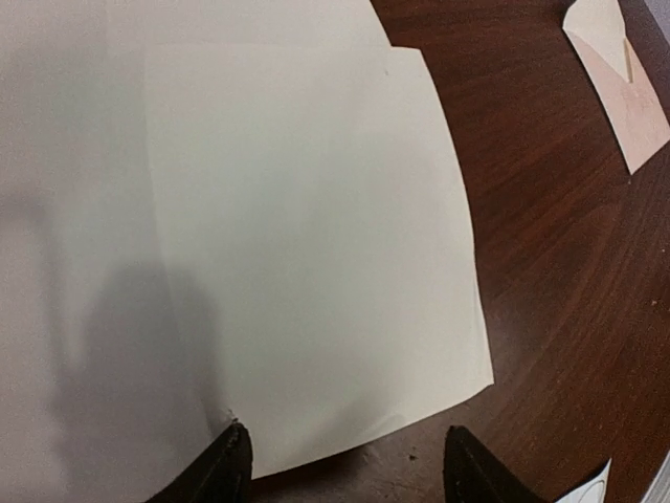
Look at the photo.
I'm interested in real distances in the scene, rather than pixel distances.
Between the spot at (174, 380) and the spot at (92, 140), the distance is 76 mm.
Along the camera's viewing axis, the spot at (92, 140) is 85 mm out.
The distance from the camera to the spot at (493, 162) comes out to 135 mm.
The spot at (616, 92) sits 192 mm from the camera.
